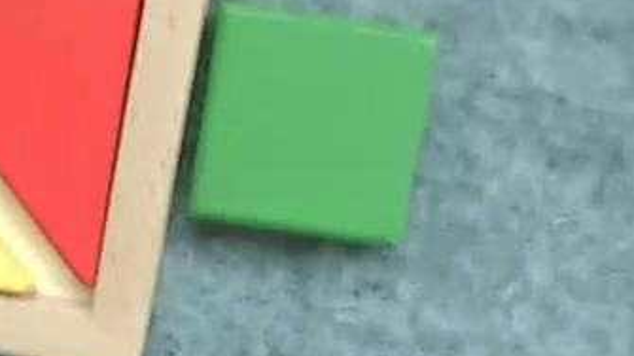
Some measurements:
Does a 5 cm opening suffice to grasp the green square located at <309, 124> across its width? Yes
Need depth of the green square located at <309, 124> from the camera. Roughly 13.6 cm.
